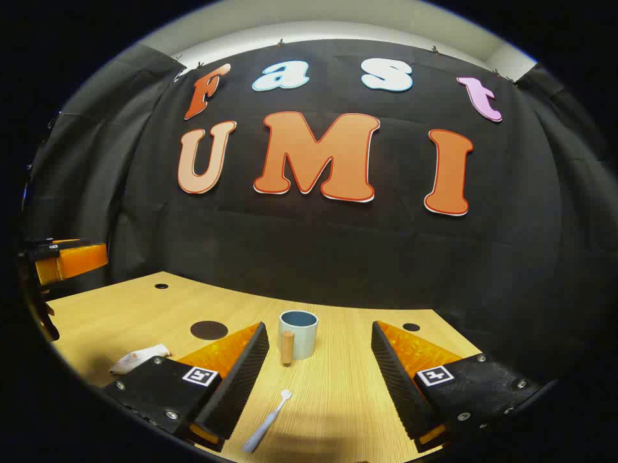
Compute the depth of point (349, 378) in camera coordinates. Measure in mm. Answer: Point (349, 378) sits about 281 millimeters away.
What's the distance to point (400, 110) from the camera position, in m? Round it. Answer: The depth is 0.48 meters.
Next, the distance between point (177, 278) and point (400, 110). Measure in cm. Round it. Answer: That's roughly 106 centimeters.
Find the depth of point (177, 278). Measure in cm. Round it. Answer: I'd estimate 70 centimeters.
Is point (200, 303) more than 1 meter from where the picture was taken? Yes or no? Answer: No.
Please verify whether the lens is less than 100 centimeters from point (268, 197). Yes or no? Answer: Yes.
